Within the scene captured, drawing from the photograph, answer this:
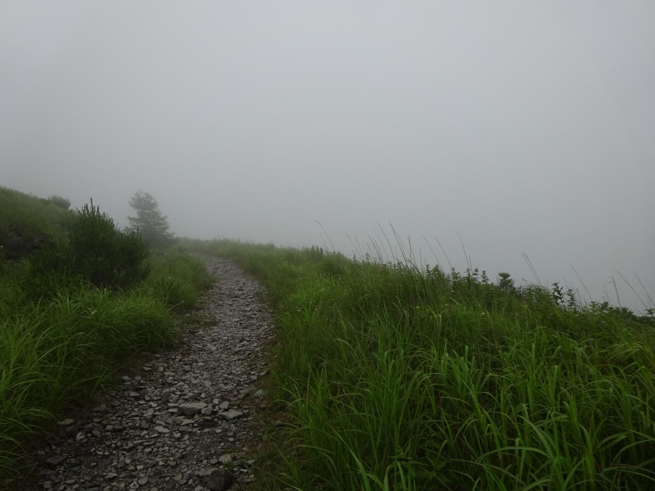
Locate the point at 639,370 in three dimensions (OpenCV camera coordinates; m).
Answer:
(2.51, 1.00, 2.33)

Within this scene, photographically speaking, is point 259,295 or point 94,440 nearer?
point 94,440

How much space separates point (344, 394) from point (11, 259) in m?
9.92

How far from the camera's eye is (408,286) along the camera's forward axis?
4816mm

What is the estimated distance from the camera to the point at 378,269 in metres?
5.88

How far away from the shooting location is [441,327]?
11.1ft

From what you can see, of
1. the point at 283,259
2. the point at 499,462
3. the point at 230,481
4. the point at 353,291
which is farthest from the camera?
the point at 283,259

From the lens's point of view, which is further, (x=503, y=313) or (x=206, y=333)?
(x=206, y=333)

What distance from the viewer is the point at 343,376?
325 cm

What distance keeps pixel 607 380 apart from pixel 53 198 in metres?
26.2

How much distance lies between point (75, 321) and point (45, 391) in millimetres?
1304

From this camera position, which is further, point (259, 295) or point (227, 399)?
point (259, 295)

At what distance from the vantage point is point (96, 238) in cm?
629

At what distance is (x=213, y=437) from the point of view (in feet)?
10.3

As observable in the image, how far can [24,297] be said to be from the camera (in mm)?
4625

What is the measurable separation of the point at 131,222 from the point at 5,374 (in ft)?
75.2

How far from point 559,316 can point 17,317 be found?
22.7 ft

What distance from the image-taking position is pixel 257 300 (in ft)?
27.2

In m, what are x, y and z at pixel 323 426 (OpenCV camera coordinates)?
(-0.04, 1.58, 2.53)

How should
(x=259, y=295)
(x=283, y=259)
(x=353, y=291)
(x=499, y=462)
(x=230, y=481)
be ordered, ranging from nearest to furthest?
(x=499, y=462) < (x=230, y=481) < (x=353, y=291) < (x=259, y=295) < (x=283, y=259)

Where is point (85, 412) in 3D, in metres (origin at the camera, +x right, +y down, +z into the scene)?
(-2.74, 1.90, 3.28)

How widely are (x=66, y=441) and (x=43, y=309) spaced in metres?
2.50

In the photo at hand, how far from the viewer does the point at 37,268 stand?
5.34m
